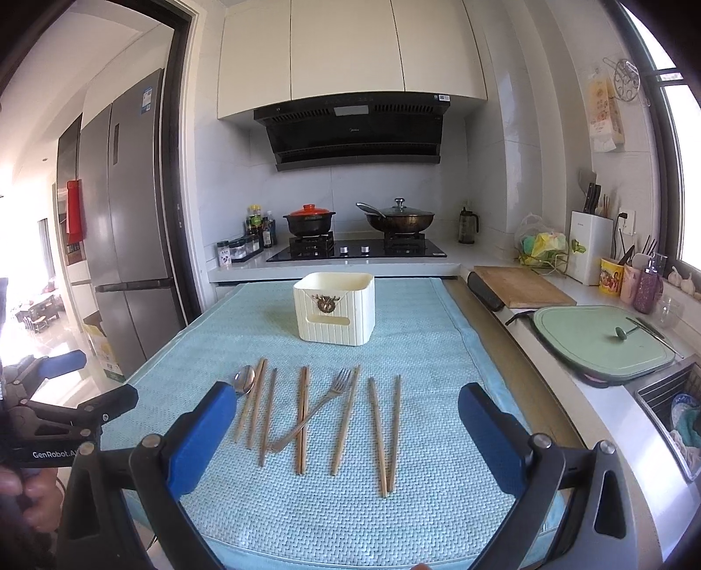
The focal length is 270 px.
1. Which one is closer up, the point at 449,276 or the point at 435,379? Tell me briefly.
The point at 435,379.
2. Which is at less depth: the point at 265,421 or the point at 148,195? Tell me briefly.
The point at 265,421 is nearer.
3. What is the true 3D distance from the point at 148,195 to the point at 265,421? Tell me briefly.
About 110.5 cm, straight-line.
4. camera to the point at 412,119 longer than camera to the point at 526,403?
yes
5. Give the 3D distance separating the point at 435,379 and the point at 526,403. Tell me briefly.
About 17.0 cm apart.
